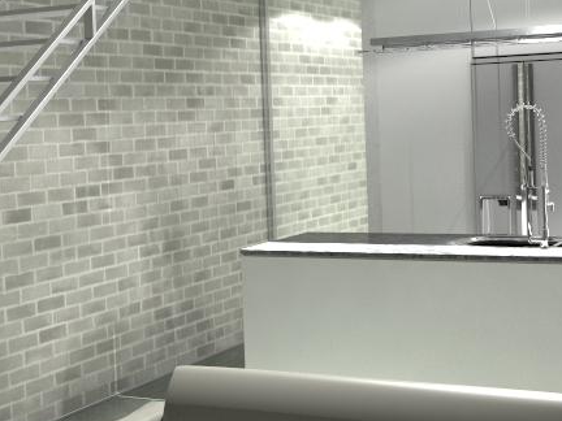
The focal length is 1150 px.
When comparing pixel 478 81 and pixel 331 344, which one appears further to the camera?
pixel 478 81

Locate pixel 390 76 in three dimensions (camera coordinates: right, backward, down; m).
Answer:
(0.74, -7.85, -0.92)

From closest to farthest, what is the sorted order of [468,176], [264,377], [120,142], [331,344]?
[264,377] → [331,344] → [120,142] → [468,176]

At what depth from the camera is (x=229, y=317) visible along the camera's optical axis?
28.0 feet

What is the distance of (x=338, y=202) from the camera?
8809 millimetres

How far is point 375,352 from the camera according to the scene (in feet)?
19.8

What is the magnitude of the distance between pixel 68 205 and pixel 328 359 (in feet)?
5.89

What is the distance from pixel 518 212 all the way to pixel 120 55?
8.98 ft

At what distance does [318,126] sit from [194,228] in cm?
140

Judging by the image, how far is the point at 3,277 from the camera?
6197 millimetres

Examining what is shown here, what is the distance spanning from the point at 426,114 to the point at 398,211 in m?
0.68

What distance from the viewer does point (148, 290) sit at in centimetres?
752

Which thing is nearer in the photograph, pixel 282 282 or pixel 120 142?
pixel 282 282

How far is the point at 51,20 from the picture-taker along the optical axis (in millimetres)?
6559

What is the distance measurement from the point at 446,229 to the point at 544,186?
1.92 meters

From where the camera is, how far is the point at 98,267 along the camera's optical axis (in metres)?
7.00

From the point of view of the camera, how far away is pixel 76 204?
6.79 metres

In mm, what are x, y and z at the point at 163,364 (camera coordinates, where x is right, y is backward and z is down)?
(-785, -7690, 1023)

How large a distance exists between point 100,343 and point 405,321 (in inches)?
81.2

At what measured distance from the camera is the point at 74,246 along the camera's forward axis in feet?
22.3

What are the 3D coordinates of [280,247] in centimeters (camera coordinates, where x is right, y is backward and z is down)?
(-1, -634, 20)

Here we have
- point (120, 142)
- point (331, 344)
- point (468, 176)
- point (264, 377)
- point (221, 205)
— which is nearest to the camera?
point (264, 377)

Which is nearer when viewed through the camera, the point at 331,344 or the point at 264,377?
the point at 264,377
